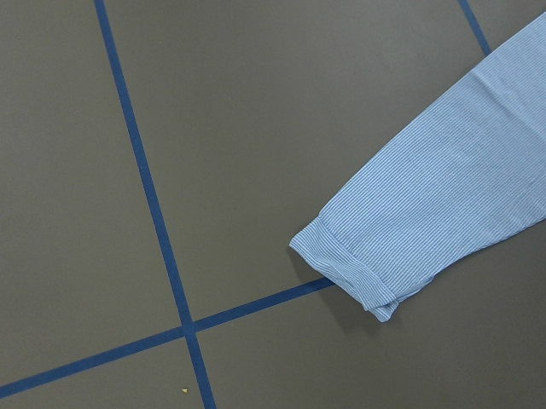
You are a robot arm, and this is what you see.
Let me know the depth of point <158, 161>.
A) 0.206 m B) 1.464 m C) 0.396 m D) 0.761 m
C

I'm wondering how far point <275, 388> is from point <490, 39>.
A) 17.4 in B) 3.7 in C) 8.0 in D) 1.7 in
A

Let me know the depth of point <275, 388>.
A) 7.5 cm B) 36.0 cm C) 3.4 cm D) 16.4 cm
B

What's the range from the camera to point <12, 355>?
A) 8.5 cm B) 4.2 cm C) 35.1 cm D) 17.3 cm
C

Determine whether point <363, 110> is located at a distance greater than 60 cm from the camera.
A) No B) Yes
A

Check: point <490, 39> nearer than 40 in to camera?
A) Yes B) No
A

